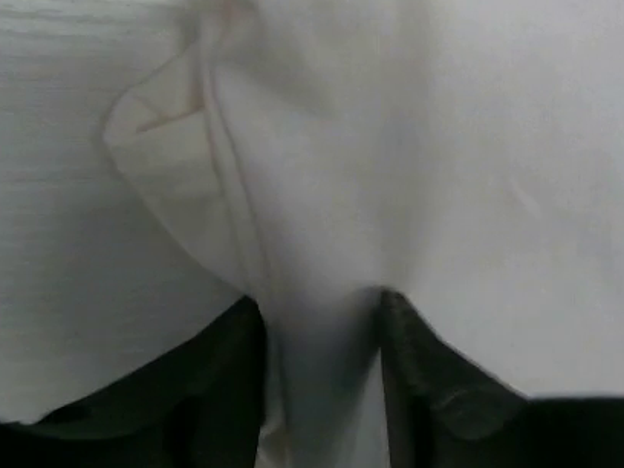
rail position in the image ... not in view
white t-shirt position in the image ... (x=555, y=141)
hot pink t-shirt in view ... no
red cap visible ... no
